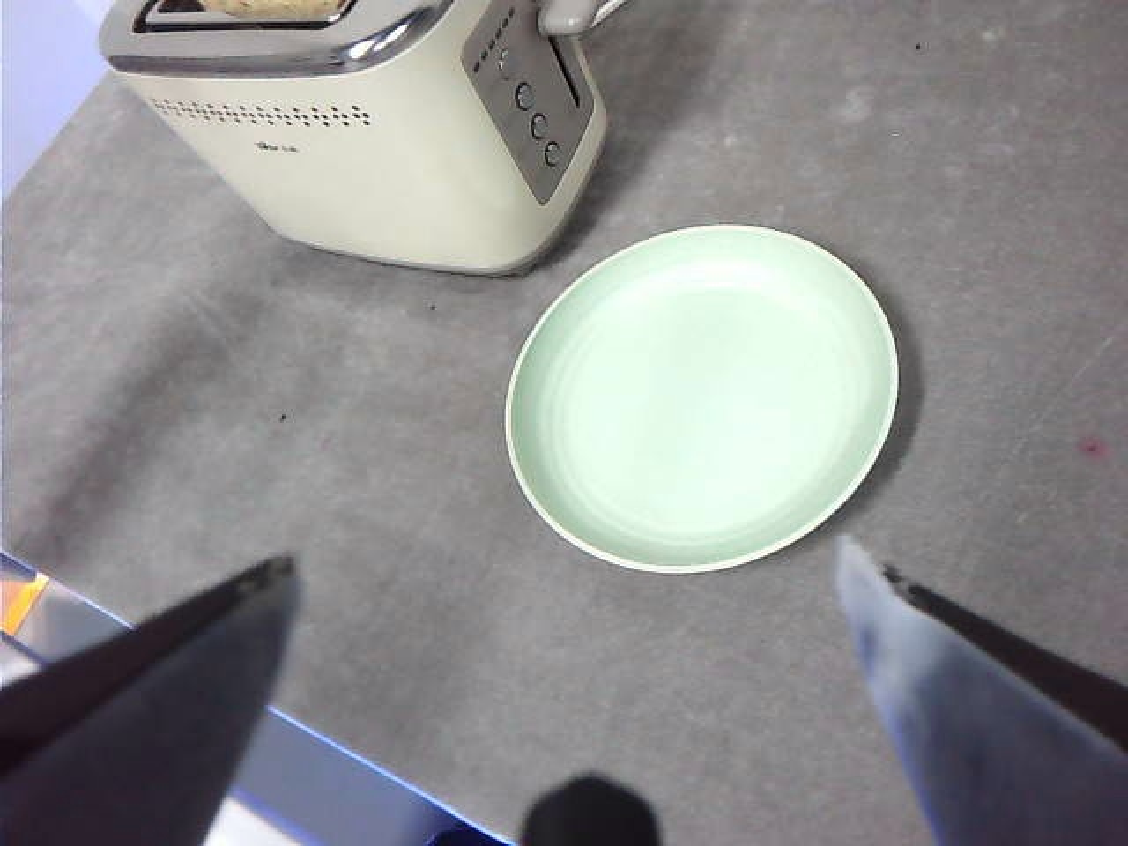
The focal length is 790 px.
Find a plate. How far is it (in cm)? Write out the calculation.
Pixel: (702, 397)
Edges: (506, 400), (897, 400)
Span in pixels = 897 - 506 = 391 px
Real span ≈ 19.6 cm
Distance from the camera = focal length * real span / span in pixels = 790 * 19.6 / 391 = 39.6 cm
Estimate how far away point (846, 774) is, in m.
0.32
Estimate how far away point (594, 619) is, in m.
0.39
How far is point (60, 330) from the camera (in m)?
0.64
